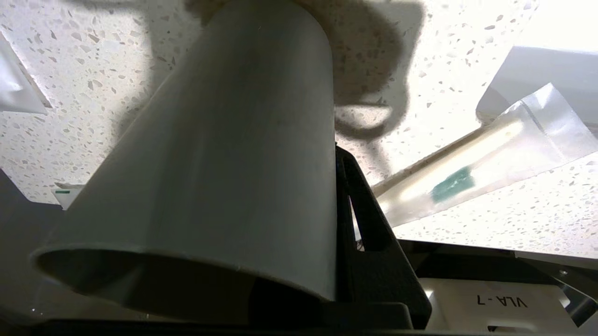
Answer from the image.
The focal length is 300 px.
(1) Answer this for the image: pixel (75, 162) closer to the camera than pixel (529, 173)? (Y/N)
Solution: N.
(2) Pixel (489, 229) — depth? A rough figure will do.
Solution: Roughly 256 millimeters.
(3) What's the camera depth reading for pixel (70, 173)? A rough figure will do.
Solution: Roughly 223 millimeters.
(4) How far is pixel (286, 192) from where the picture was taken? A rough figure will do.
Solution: Roughly 72 millimeters.
